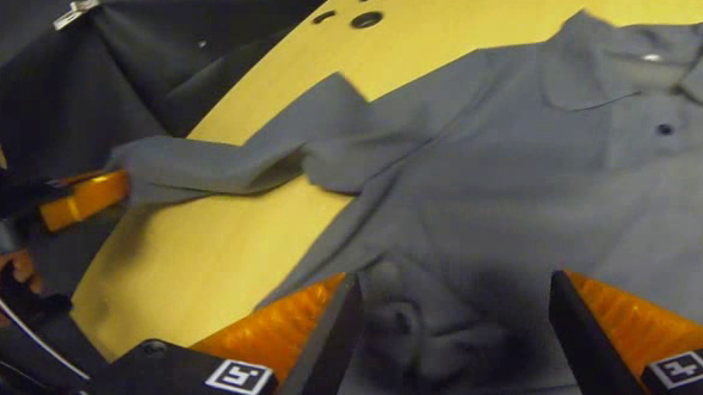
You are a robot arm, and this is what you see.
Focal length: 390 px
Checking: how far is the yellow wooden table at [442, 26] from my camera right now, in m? It's roughly 0.451 metres from the lens.
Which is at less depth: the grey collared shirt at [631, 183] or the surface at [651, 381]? It looks like the surface at [651, 381] is nearer.
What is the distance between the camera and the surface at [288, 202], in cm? About 36.4 centimetres.
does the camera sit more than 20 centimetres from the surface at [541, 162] yes
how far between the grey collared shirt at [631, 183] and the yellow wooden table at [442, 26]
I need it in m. Around 0.347 metres, point to point.
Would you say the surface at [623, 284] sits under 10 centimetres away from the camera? no
